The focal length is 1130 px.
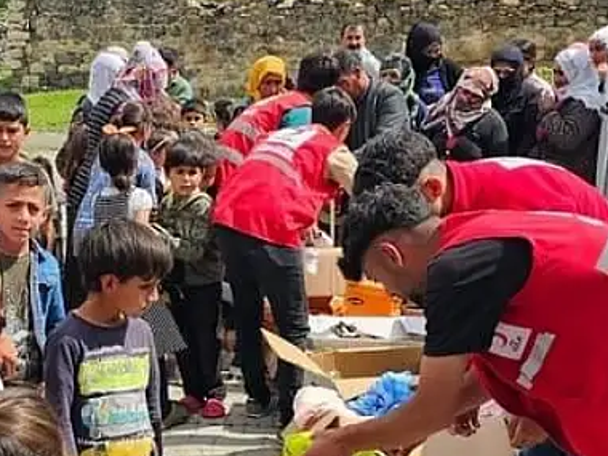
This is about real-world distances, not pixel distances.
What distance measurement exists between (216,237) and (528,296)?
3098 millimetres

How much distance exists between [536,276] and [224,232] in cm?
300

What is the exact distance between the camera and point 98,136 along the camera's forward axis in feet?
21.1

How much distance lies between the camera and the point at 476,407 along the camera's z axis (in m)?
3.41

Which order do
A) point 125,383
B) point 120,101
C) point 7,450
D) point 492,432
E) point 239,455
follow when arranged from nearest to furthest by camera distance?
point 7,450, point 125,383, point 492,432, point 239,455, point 120,101

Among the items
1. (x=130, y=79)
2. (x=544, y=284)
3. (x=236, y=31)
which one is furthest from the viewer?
(x=236, y=31)

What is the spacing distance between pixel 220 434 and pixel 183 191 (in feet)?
4.24

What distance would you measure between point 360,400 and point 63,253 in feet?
7.55

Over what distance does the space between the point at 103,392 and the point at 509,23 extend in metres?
21.5

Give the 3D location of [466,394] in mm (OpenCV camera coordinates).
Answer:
(447, 469, 3246)

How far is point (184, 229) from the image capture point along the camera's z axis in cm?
585

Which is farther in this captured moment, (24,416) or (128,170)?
(128,170)

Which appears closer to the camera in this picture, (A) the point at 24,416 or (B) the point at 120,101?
(A) the point at 24,416

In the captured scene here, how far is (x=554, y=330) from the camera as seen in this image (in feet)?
9.37

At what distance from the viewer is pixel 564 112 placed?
839 centimetres

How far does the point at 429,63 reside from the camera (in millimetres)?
10473

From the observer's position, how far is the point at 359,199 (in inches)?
119

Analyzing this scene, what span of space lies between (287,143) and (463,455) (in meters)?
2.02

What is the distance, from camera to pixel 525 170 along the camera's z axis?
4.17m

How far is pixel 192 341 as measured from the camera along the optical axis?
239 inches

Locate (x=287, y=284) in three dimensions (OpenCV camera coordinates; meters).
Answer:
(-0.09, 0.28, 5.59)

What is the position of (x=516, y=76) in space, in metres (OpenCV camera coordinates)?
(1.69, -1.23, 9.82)

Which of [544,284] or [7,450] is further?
[544,284]
